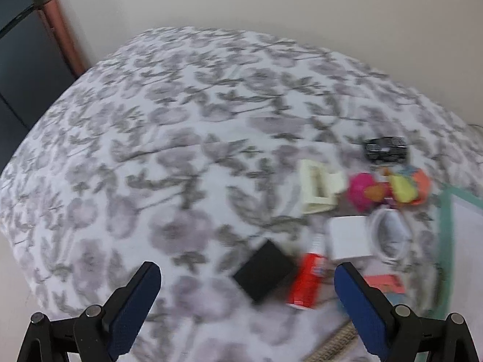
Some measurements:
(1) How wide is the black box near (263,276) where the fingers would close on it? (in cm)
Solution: Approx. 4.7 cm
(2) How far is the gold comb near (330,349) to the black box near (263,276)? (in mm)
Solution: Approx. 98 mm
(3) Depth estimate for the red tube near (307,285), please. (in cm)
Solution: Approx. 18.4 cm
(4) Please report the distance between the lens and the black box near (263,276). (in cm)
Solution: Approx. 18.5 cm
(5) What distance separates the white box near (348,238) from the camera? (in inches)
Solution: Approx. 7.7 in
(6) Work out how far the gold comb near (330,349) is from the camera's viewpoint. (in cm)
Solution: Approx. 16.3 cm
